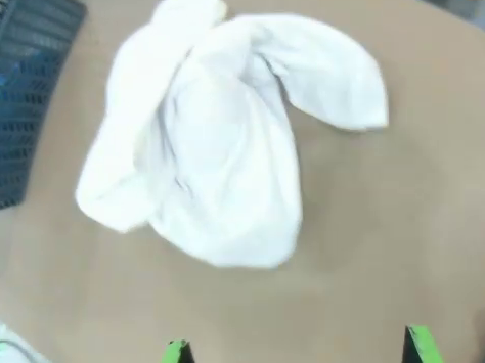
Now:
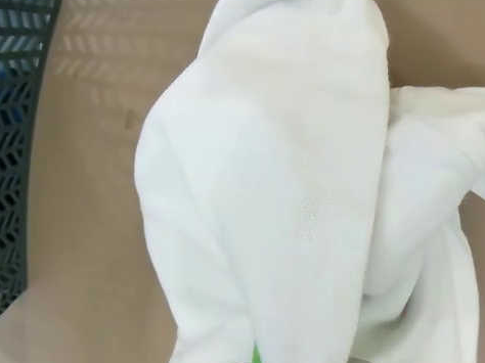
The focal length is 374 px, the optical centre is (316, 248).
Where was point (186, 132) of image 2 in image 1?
[133, 49]
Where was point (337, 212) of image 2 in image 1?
[179, 64]
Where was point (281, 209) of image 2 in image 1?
[158, 64]
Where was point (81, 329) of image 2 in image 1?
[54, 230]
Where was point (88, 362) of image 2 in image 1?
[52, 262]
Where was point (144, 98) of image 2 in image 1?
hidden
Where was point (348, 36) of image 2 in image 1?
[206, 13]
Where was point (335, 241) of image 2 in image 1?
[175, 73]
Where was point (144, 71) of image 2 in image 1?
hidden
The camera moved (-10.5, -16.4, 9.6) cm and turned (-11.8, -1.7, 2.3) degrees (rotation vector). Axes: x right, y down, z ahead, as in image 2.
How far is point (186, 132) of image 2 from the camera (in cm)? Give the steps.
In image 1: (133, 49)
Lens distortion: too large to triangulate
Depth ≈ 11.7 cm
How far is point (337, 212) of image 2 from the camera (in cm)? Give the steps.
In image 1: (179, 64)
Lens distortion: too large to triangulate
Depth ≈ 11.0 cm
